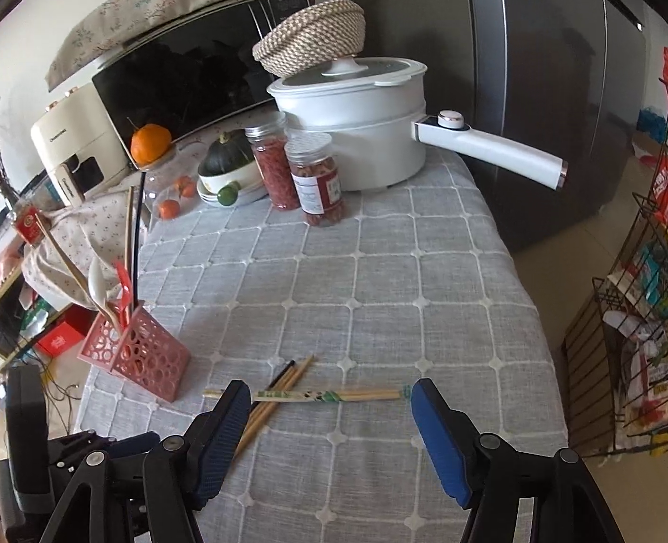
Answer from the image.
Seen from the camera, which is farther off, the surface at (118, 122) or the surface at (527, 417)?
surface at (118, 122)
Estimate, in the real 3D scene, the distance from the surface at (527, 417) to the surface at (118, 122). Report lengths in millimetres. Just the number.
770
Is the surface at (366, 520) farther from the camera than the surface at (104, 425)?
No.
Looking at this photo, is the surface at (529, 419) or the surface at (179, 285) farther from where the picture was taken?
surface at (179, 285)
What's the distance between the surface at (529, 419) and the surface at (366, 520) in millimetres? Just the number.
161
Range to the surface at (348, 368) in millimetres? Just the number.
259
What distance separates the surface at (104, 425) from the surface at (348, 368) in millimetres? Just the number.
324
